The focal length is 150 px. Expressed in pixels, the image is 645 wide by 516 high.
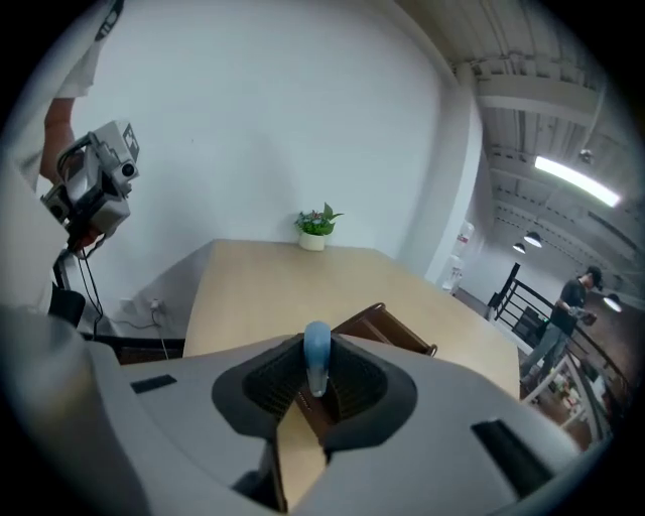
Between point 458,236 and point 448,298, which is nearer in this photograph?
point 448,298

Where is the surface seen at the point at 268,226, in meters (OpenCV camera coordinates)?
(-0.243, -0.150, 0.671)

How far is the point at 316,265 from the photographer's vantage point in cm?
58.6

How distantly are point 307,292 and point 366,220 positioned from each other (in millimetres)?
700

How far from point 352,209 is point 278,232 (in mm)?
437

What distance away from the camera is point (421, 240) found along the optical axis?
118.5 centimetres

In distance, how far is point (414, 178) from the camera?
0.974 m

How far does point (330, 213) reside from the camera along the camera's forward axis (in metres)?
0.686

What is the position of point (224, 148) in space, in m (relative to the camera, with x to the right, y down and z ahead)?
(-0.371, -0.422, 0.446)

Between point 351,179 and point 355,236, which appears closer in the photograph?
point 351,179

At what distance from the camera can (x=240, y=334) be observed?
233 mm

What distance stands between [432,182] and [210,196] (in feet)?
5.121

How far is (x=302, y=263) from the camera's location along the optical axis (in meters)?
0.571

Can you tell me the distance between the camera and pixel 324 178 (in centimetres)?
68.9

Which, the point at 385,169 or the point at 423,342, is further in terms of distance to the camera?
the point at 385,169

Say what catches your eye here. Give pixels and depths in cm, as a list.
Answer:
- knife (316, 355): 8.8 cm

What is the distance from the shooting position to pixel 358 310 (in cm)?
38.2

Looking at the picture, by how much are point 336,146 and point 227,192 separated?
542mm
